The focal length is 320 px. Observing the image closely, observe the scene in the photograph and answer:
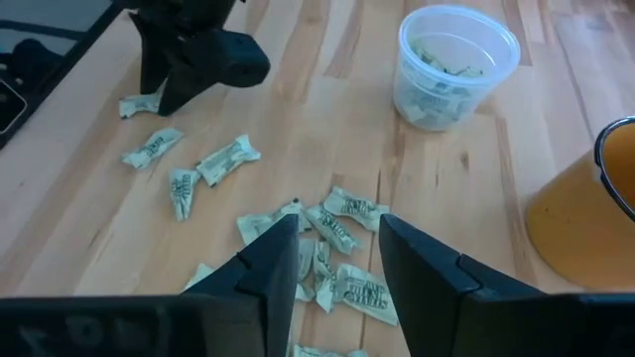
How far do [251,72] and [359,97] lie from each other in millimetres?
134

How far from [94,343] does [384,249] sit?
0.251ft

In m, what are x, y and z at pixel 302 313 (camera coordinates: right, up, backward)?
(-0.010, -0.103, -0.244)

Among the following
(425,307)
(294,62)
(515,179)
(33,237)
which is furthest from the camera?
(294,62)

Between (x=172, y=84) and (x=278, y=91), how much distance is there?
110mm

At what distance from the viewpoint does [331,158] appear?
318mm

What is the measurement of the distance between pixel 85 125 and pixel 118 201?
4.11 inches

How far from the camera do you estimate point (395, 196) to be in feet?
0.980

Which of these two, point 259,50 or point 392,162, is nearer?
point 259,50

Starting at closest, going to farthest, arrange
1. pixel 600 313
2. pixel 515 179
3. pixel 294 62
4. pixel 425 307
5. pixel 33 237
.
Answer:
pixel 600 313, pixel 425 307, pixel 33 237, pixel 515 179, pixel 294 62

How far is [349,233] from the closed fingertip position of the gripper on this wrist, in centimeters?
16.2

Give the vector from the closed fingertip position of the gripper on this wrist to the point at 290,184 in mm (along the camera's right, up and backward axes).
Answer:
(-34, 11, -192)

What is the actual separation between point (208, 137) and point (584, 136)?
0.397 m

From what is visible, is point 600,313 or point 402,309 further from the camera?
point 402,309

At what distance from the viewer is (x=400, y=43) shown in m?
0.285

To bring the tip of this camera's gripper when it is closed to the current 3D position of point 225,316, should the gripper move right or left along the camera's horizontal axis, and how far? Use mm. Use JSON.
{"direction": "left", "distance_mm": 23}

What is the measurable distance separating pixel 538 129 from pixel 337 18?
0.919 ft

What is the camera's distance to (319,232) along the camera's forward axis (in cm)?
27.3

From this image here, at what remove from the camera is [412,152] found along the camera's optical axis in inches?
12.79

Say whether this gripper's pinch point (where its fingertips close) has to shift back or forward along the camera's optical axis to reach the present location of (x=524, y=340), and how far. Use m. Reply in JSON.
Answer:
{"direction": "back", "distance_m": 0.067}

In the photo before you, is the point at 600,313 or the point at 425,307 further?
the point at 425,307

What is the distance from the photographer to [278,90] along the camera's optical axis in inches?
14.24

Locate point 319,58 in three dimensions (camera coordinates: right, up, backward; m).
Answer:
(0.006, 0.145, -0.391)

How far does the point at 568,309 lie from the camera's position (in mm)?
35

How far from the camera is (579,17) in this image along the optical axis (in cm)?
45.5

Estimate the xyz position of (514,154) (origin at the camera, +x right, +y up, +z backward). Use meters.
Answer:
(0.204, 0.024, -0.328)

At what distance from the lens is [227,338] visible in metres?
0.046
